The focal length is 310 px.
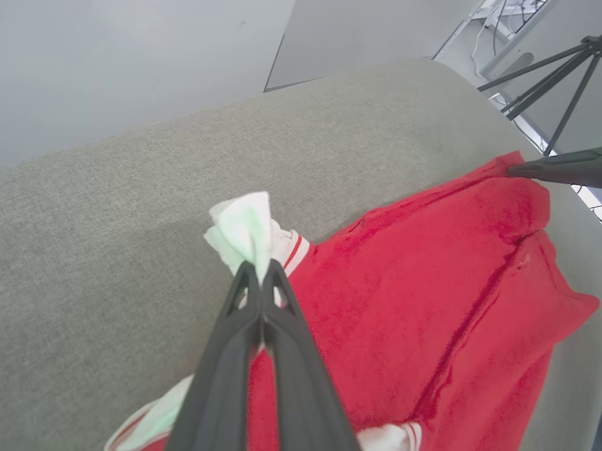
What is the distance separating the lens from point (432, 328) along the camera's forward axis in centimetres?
26.8

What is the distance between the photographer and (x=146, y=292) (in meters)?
0.197

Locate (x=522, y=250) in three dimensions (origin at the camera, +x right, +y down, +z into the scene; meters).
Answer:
(0.237, 0.026, 0.353)

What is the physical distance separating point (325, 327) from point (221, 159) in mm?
169

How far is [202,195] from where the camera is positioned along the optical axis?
0.827ft

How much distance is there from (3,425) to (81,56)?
376 mm

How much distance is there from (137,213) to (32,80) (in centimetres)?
26.3

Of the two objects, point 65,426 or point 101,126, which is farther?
point 101,126

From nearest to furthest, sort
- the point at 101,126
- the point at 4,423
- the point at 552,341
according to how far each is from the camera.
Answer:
the point at 4,423 < the point at 552,341 < the point at 101,126

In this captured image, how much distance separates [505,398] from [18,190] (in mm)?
394

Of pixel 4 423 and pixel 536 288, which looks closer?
pixel 4 423

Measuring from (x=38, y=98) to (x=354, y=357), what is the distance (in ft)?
1.497

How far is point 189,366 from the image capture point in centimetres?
18.4

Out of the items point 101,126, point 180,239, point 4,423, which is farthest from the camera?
point 101,126

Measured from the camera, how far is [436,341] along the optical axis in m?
0.264

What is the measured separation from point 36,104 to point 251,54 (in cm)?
31.6

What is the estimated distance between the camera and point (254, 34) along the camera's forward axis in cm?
44.8

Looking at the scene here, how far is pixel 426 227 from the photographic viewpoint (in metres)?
0.322

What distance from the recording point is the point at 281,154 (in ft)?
0.999

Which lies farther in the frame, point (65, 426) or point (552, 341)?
point (552, 341)

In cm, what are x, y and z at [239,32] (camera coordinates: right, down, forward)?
(-9.0, -28.5, 43.0)

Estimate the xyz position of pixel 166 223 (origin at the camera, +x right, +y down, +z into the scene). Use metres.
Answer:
(-0.105, -0.001, 0.228)

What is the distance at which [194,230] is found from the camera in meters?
0.233
